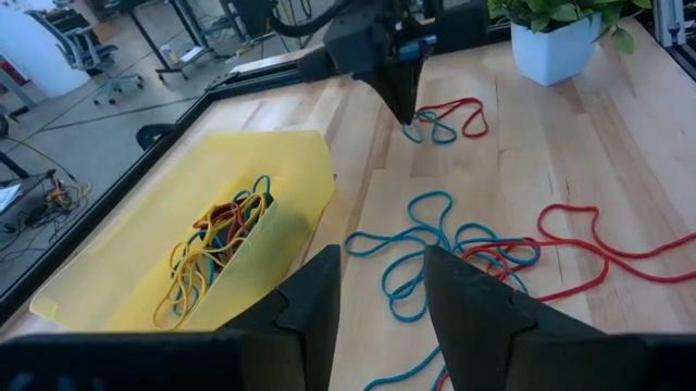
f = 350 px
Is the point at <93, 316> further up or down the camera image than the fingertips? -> Down.
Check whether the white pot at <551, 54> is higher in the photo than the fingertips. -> Yes.
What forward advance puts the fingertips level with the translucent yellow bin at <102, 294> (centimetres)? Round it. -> 20 centimetres.
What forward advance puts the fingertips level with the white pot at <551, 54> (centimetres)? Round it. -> 32 centimetres.
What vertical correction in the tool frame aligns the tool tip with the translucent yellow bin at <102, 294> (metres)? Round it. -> Down 0.16 metres.
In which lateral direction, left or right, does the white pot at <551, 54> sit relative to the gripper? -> Right.
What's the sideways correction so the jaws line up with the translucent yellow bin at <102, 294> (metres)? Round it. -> Left 0.26 metres.
